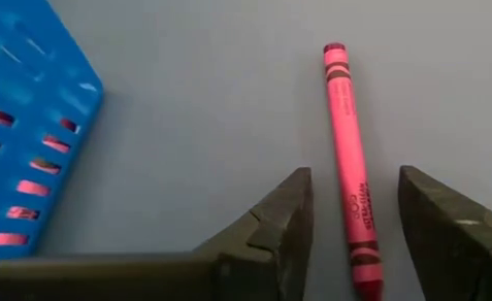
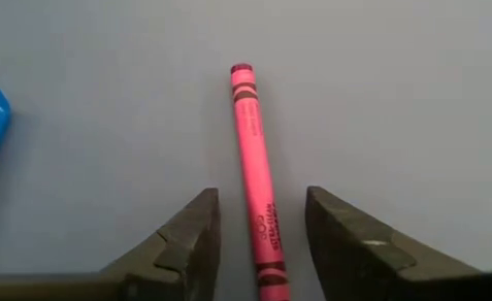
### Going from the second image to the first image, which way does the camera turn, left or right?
Left

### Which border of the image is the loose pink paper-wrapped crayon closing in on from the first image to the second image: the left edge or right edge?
Left edge

